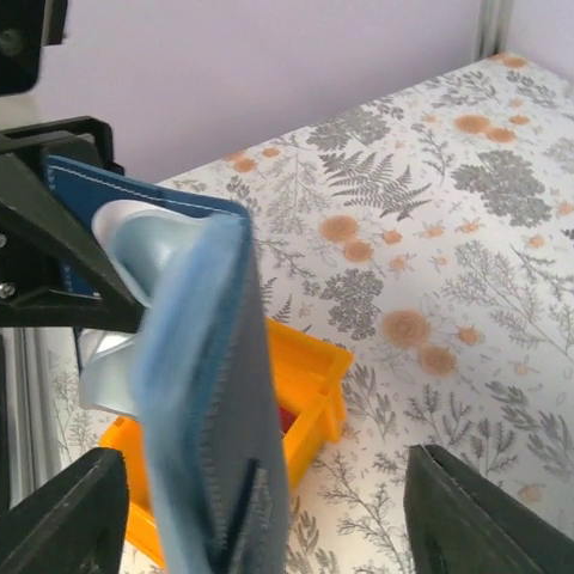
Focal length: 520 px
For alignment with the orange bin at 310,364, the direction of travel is right.
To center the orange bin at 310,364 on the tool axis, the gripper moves 0.027 m to the right and 0.136 m down.
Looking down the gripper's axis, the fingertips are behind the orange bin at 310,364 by 0.244 m.
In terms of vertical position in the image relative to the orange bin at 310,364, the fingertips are further down.
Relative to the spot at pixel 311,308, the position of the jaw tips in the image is lower.
